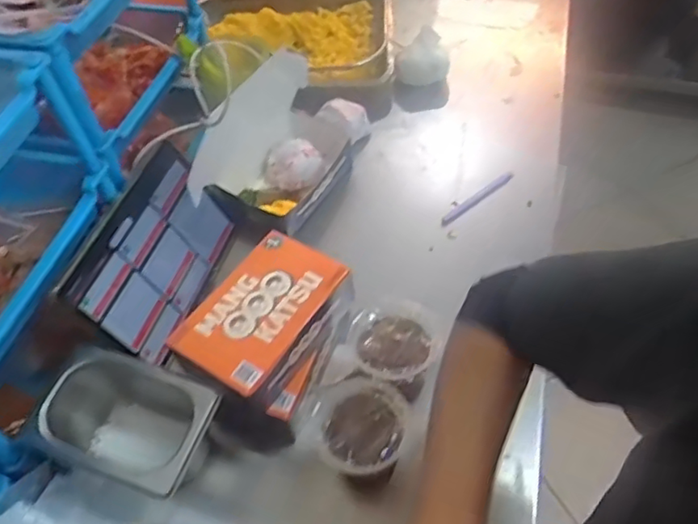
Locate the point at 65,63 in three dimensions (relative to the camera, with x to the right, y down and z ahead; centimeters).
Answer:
(-28.2, -19.7, 59.2)

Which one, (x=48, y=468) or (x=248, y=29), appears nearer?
(x=48, y=468)

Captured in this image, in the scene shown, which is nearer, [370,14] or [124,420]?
[124,420]

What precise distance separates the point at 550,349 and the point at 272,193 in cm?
54.4

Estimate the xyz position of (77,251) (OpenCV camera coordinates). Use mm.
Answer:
(-286, -11, 629)

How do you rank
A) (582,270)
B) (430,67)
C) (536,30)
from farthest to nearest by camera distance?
(536,30) > (430,67) > (582,270)

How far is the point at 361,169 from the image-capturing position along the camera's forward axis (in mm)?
884

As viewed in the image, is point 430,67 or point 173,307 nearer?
point 173,307

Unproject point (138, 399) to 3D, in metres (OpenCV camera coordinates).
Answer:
(-0.232, 0.152, 0.657)

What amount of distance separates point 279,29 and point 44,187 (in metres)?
0.56

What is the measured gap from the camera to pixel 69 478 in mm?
595

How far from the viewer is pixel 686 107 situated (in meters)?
1.96

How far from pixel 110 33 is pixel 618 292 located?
767mm

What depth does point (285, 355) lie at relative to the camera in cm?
57.4

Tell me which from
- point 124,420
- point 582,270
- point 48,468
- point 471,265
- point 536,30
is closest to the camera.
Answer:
point 582,270

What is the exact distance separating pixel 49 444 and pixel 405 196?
1.777ft

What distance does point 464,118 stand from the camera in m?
0.92

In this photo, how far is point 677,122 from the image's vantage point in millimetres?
1932

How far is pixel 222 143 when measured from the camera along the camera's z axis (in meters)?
0.94

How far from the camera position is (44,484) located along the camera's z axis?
59.7cm

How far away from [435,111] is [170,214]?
1.479ft

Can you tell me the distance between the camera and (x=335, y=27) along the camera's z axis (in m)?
1.06

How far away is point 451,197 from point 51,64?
543 millimetres
